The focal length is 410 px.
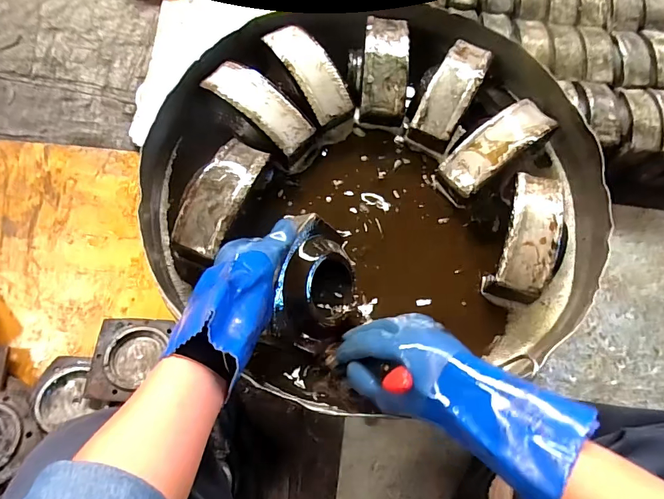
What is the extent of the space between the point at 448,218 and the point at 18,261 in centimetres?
102.1

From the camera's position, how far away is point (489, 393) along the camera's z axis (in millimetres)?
341

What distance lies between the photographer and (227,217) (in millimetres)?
495

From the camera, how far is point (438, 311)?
0.526m

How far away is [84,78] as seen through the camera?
3.609ft

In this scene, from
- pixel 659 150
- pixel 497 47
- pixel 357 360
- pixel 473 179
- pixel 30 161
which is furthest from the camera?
pixel 30 161

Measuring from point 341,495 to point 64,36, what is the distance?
1.374 meters

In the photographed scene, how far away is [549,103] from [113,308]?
914 millimetres

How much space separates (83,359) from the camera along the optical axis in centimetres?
82.2

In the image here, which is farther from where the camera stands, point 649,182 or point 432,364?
point 649,182

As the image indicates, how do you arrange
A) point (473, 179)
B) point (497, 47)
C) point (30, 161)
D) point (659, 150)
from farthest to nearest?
point (30, 161) > point (659, 150) > point (497, 47) > point (473, 179)

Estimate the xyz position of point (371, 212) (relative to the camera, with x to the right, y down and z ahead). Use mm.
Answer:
(55, -52, 573)

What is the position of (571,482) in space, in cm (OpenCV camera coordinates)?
(17.0, 16.6, 29.1)

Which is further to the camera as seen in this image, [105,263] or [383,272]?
[105,263]

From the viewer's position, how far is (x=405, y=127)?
0.606 meters

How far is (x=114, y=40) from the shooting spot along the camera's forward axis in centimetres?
114.2

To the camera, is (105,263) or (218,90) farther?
(105,263)

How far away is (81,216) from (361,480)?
2.771 feet

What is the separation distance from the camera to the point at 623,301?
34.51 inches

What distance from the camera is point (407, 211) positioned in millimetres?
576

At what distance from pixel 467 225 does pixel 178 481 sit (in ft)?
1.508

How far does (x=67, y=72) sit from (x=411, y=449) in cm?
126.0

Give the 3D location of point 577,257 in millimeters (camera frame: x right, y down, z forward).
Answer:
(333, 11, 556)
